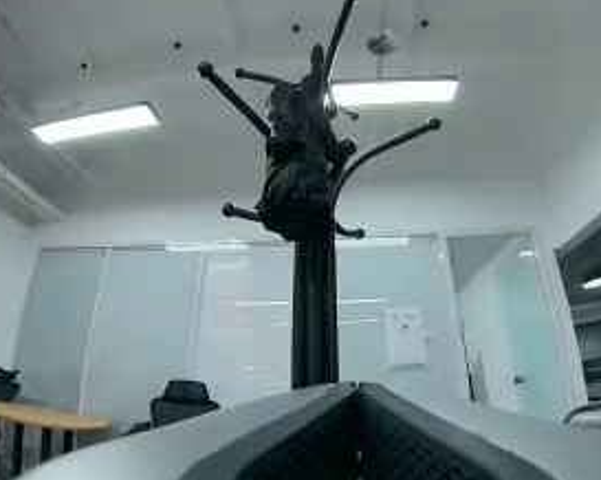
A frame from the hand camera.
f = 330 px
- estimated 3D distance, point (130, 287) to point (93, 371) (m): 0.9
- viewer distance to point (93, 371) (m): 3.0
- point (100, 139) → point (254, 31) length (m): 2.1
- Distance (point (78, 379), point (406, 80)) (m): 3.9
- less depth (point (406, 80) vs point (100, 139)): point (406, 80)
- camera depth of point (130, 287) (m): 3.3
